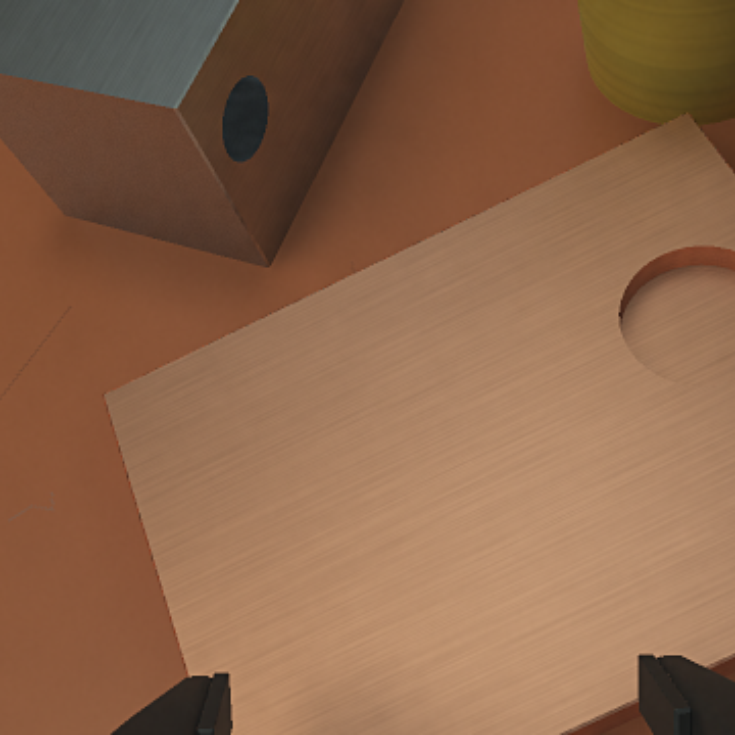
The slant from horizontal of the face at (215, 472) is 0°.
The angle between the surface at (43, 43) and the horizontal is 0°.
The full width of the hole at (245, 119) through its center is 1.8 centimetres.
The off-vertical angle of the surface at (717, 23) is 2°.
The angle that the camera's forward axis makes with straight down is 30°.
